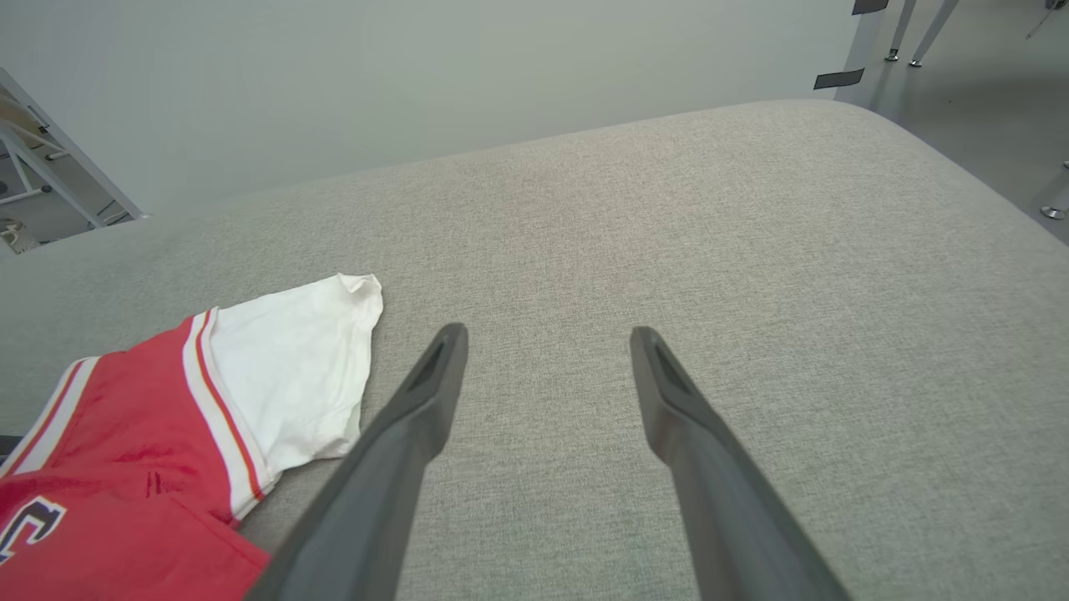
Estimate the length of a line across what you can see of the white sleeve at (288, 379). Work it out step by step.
True size ≈ 8.5 cm
Endpoints: (229, 397), (370, 355)
Apparent size = √((370 - 229)² + (397 - 355)²) = 147 px
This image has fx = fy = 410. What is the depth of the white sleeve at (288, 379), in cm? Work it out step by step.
Depth = focal length · true size / apparent size = 410 · 8.5 / 147 = 23.7 cm
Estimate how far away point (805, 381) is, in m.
0.195
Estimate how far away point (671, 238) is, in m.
0.269
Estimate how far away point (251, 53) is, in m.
0.527
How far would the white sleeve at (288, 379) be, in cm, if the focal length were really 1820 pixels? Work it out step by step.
Depth = focal length · true size / apparent size = 1820 · 8.5 / 147 = 105.2 cm
